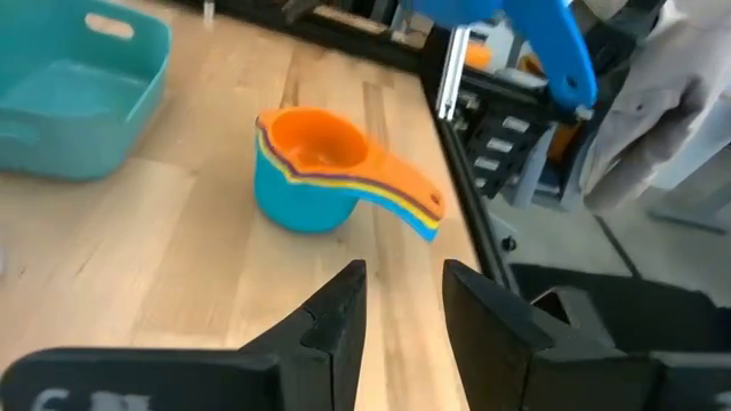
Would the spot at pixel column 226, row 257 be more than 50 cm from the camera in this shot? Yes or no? no
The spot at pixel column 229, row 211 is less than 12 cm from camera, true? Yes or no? no
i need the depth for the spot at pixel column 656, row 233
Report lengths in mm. about 2412 mm
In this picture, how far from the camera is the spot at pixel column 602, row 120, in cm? about 97.0 cm
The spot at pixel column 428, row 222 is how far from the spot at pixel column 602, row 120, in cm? about 95.5 cm
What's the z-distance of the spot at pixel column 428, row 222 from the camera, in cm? about 25.0 cm
